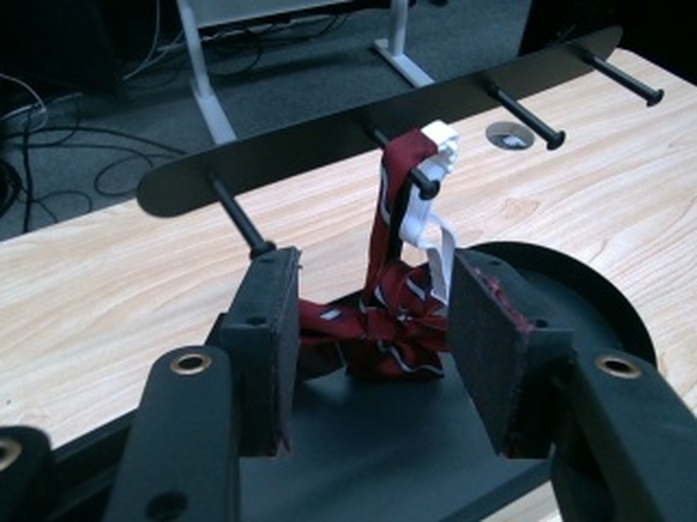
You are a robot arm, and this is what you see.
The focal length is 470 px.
Input: How far away does the white clip at pixel column 434, row 164 sit from the point where this was shot? (in cm)
Output: 17.9
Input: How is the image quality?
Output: The image is slightly soft and grainy, but the table is lit well enough to see the main objects.
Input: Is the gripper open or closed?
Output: The gripper is open, with a clear gap between its jaws.
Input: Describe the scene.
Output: A dark red patterned bow tie with a white strap hangs from a peg on a black rack, above a dark tray on a light wooden table. Black gripper jaws reach in from the bottom of the view. Behind the table are a grey floor, loose cables and white metal legs.
Input: Going by depth from the camera, is the black peg rack at pixel column 303, row 148 the nearer one relative to the black oval tray at pixel column 587, row 294?
Output: yes
Input: Please compute the straight-line distance between the black peg rack at pixel column 303, row 148 and pixel column 569, row 107. (in cm)
Output: 45.1
Input: How big is the depth gap between pixel column 469, row 112 and pixel column 523, row 449? (in cm)
Output: 13.6
